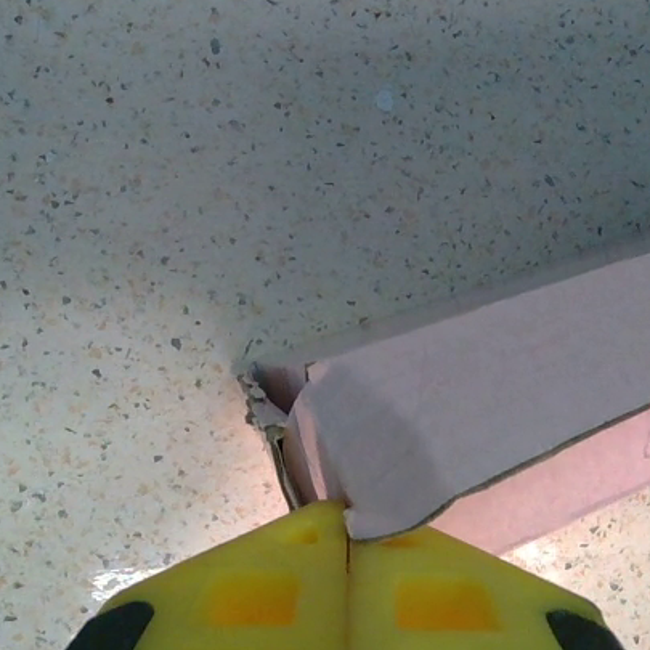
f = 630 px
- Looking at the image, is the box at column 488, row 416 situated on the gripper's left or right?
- Right.
